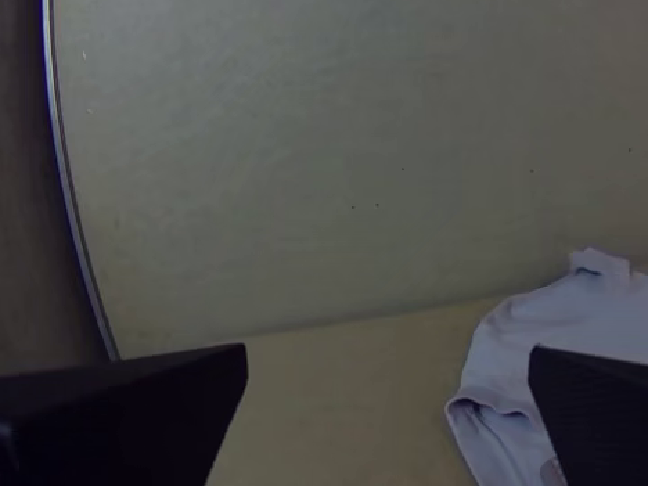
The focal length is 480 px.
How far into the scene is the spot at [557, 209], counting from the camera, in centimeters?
That's 53.7 cm.
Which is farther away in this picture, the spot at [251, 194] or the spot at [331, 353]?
The spot at [251, 194] is the more distant one.
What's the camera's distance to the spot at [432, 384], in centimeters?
It's 36.1 cm away.
